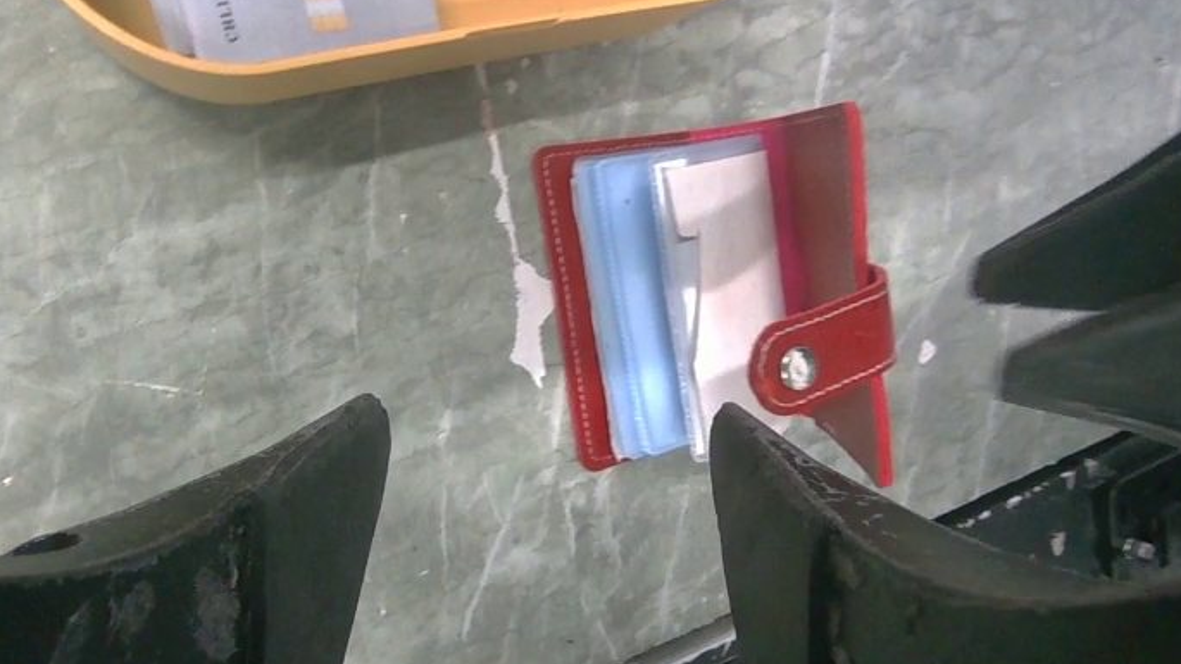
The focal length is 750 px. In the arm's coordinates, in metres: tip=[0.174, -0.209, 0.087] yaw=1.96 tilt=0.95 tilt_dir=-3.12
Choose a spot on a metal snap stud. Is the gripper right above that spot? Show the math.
Metal snap stud: at (800, 364)
Where the gripper would land: (435, 376)
Gap right in the image: about 0.052 m
Gap up in the image: about 0.010 m
Image right, in the arm's axes = (cos(yaw), sin(yaw)) = (cos(1.96), sin(1.96)) = (-0.379, 0.925)
Image up, in the arm's axes = (-sin(yaw), cos(yaw)) = (-0.925, -0.379)
Move = gap right * image right + gap up * image up = 0.052 * (-0.379, 0.925) + 0.010 * (-0.925, -0.379) = (-0.029, 0.044) m
New position = tip + move = (0.174, -0.209) + (-0.029, 0.044) = (0.145, -0.165) m
Distance to move = sqrt((-0.029)^2 + 0.044^2) = 0.053 m
Lined up (within 0.02 m)? 0.053 >= 0.02, so no
